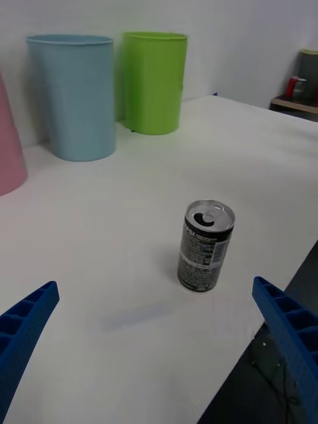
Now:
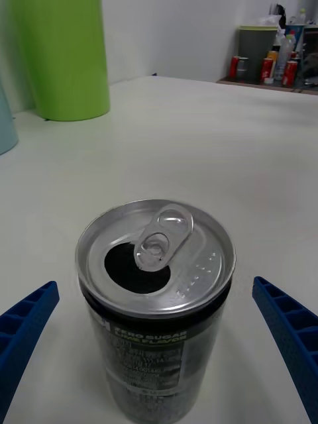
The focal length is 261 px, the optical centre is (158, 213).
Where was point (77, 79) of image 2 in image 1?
[161, 106]
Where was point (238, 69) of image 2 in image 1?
[295, 89]
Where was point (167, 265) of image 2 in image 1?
[213, 221]
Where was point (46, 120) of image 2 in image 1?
[131, 131]
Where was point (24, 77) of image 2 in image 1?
[121, 98]
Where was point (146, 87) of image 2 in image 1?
[207, 108]
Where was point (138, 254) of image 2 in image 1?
[203, 217]
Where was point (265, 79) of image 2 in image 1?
out of view
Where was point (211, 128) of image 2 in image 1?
[252, 153]
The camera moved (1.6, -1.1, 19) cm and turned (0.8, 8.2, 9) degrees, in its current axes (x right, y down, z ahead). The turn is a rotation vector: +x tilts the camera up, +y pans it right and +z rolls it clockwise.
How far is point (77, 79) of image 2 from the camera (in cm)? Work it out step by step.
Same point in image 1: (161, 106)
Lens distortion: small
Corrected for the turn = (161, 106) rotated by (-0.8, -8.2, -9) degrees = (107, 113)
Disparity in y = 113 − 79 = 34 px
Pixels from centre = 113 − 213 = -100 px
Depth = (focal length × move down − pixels from centre × move ahead) / disparity = (261 × (-1.1) − (-100) × 19) / 34 = (-287.1 − (-1900)) / 34 = 1612.9 / 34 = 47.4 cm
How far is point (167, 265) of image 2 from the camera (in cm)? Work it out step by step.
Same point in image 1: (213, 221)
Lens distortion: small
Corrected for the turn = (213, 221) rotated by (-0.8, -8.2, -9) degrees = (176, 219)
Disparity in y = 219 − 265 = -46 px
Pixels from centre = 219 − 213 = 6 px
Depth = (focal length × move down − pixels from centre × move ahead) / disparity = (261 × (-1.1) − 6 × 19) / (-46) = (-287.1 − 114) / (-46) = -401.1 / (-46) = 8.7 cm
